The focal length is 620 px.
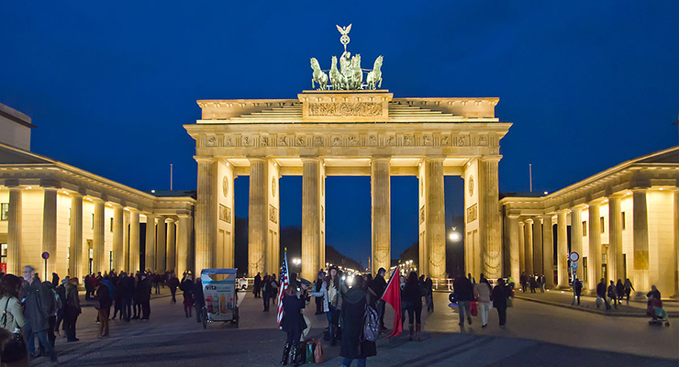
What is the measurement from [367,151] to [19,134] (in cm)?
3392

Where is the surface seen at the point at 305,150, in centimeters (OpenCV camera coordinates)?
(-272, -257, 4931)

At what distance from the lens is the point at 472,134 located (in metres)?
48.8

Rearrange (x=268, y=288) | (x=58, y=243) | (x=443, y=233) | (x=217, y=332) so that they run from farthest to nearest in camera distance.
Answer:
(x=443, y=233) → (x=58, y=243) → (x=268, y=288) → (x=217, y=332)

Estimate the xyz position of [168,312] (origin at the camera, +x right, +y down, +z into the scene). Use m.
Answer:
(-7.26, 5.47, 26.50)

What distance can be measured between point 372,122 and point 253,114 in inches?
384

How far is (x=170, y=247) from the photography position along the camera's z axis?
55406 millimetres

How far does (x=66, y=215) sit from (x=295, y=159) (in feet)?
57.9

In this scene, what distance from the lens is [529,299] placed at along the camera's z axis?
3506 centimetres

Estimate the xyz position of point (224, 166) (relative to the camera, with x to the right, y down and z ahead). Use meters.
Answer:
(-9.77, -1.44, 53.03)

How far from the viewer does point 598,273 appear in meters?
40.0

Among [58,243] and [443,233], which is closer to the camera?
[58,243]

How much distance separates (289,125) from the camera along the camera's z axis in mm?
48969

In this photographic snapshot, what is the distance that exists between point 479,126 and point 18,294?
42.2m

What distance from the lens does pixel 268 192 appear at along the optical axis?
50906 mm

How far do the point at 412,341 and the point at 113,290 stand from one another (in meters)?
12.5

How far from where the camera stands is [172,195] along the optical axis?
5494cm

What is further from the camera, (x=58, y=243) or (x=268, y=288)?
(x=58, y=243)

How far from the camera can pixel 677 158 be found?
32.4 meters

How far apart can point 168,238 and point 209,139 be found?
1167 centimetres

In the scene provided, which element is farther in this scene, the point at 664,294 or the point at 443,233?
the point at 443,233

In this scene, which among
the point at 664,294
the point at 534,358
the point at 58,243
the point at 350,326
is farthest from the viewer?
the point at 58,243

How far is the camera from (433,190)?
48.7 meters
